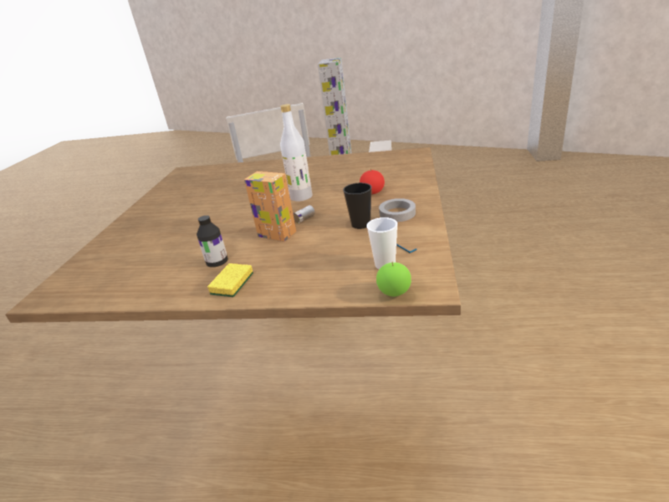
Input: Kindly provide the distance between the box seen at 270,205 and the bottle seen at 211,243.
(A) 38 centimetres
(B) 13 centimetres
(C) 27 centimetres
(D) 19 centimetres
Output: (D) 19 centimetres
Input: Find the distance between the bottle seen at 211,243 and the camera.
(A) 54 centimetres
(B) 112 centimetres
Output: (B) 112 centimetres
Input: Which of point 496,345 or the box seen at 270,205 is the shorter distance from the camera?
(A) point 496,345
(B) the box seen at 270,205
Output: (B) the box seen at 270,205
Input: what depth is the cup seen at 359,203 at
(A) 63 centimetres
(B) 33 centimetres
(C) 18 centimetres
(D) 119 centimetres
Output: (D) 119 centimetres
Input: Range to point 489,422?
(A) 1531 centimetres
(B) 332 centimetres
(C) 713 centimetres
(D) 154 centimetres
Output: (D) 154 centimetres
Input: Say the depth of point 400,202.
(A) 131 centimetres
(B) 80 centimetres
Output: (A) 131 centimetres
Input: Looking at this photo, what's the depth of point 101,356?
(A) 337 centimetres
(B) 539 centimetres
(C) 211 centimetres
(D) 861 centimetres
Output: (C) 211 centimetres
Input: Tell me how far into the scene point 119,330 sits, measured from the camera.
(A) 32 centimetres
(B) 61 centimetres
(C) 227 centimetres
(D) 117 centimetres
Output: (C) 227 centimetres
